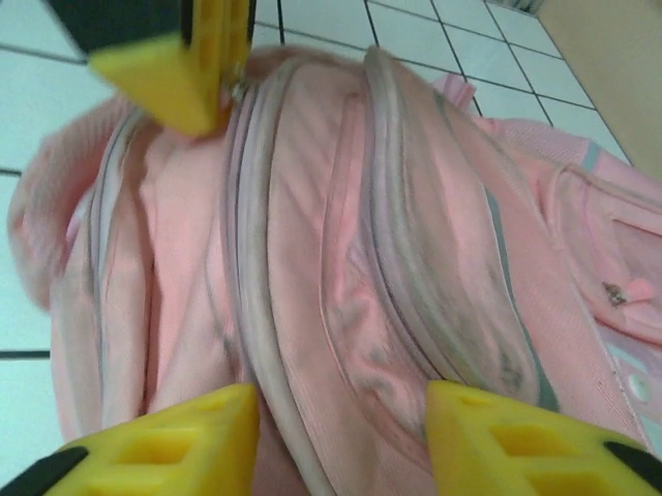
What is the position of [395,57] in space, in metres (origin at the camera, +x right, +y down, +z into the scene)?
(0.065, -0.196, 0.408)

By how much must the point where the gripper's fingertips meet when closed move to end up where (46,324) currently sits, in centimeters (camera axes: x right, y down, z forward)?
(-13.2, -0.1, 9.2)

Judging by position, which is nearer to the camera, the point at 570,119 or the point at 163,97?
the point at 163,97

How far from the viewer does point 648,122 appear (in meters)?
0.47

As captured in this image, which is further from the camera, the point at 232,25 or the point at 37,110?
the point at 37,110

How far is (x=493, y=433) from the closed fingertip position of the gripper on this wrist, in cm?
3.6

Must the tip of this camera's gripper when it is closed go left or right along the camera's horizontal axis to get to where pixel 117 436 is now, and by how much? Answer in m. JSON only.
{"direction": "left", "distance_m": 0.038}

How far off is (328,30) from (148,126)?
300mm

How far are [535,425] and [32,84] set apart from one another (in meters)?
0.31

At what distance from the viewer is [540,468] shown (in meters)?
0.06

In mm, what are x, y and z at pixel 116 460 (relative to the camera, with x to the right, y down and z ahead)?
(-33, 32, 62)

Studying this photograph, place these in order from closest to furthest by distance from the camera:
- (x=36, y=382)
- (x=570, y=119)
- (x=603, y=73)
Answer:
(x=36, y=382)
(x=570, y=119)
(x=603, y=73)

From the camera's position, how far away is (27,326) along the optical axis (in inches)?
7.17

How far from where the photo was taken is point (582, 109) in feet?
1.61

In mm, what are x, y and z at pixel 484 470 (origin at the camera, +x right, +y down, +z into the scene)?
(23, 32, 60)

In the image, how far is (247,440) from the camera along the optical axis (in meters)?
0.09

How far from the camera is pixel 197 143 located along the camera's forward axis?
0.500ft

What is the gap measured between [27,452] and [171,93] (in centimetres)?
15.0

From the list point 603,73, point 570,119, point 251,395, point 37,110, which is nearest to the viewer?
point 251,395

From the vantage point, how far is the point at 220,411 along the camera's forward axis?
0.250ft

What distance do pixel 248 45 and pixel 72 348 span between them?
12.4cm

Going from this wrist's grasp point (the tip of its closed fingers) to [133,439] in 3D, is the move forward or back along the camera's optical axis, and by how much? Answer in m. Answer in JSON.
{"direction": "back", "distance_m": 0.024}

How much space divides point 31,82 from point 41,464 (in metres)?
0.27

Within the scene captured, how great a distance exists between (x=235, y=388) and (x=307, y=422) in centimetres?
3.3

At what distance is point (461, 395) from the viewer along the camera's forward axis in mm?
80

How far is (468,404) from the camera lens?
7.7 cm
